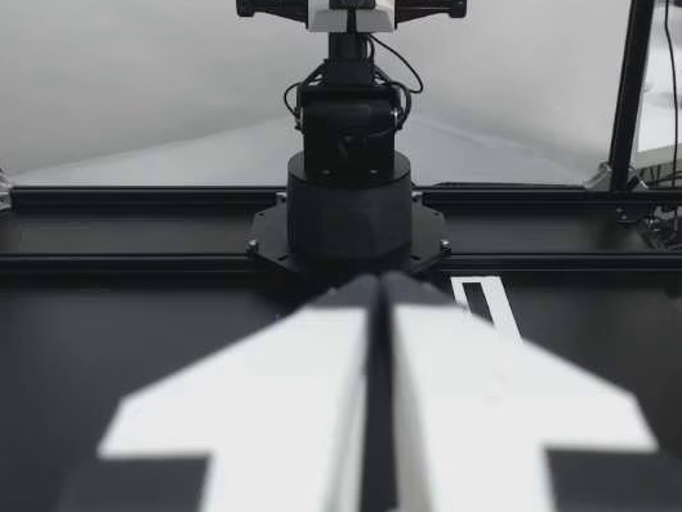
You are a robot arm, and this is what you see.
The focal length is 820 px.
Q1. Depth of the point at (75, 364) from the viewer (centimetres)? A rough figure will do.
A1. approximately 64 centimetres

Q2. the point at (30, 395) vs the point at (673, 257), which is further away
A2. the point at (673, 257)

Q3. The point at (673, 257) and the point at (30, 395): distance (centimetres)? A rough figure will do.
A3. approximately 57 centimetres

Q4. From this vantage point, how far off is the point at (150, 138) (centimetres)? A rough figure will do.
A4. approximately 101 centimetres

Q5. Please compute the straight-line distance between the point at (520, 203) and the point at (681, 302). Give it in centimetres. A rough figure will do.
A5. approximately 24 centimetres

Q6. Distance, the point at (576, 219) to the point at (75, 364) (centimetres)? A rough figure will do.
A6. approximately 52 centimetres

